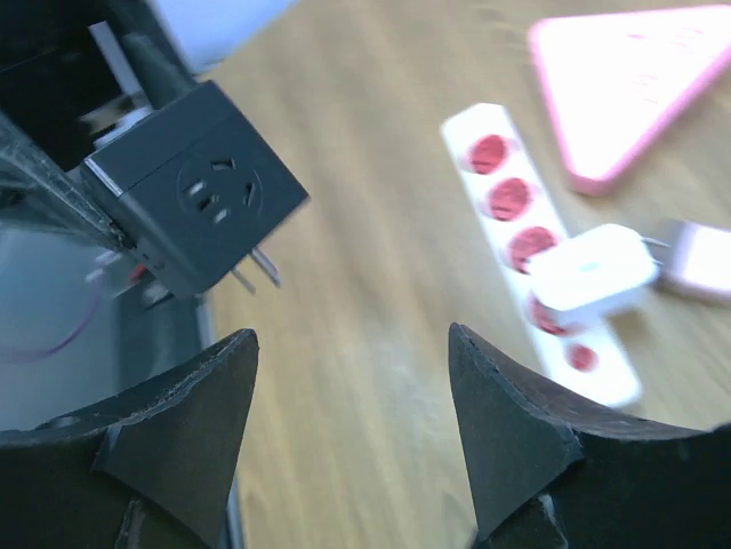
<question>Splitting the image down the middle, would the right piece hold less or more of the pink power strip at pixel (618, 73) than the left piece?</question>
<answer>more</answer>
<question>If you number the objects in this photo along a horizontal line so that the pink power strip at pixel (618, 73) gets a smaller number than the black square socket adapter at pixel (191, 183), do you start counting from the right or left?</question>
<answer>right</answer>
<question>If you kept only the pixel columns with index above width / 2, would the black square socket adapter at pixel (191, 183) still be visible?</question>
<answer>no</answer>
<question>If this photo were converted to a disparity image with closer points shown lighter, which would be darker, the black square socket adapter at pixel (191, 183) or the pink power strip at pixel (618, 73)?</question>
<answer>the pink power strip</answer>
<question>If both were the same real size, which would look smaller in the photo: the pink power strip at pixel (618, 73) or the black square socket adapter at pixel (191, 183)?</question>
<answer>the pink power strip</answer>
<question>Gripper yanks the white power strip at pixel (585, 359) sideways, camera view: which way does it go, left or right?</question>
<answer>left</answer>
